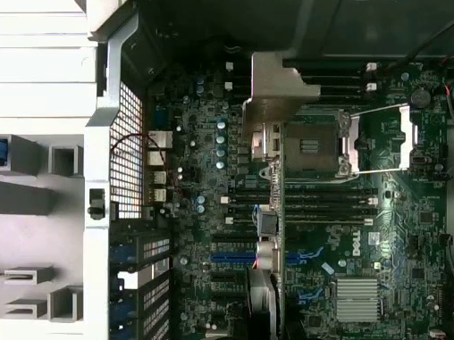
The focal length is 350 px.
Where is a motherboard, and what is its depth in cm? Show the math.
Pixel: (364, 282)
Edges: (154, 206), (445, 208)
Span in pixels = √((445 - 154)² + (208 - 206)²) = 291 px
Real span ≈ 30.2 cm
Distance from the camera = focal length · real span / span in pixels = 350 · 30.2 / 291 = 36.3 cm
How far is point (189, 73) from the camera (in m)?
0.37
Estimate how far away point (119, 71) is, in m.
0.24
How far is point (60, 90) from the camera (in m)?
0.40
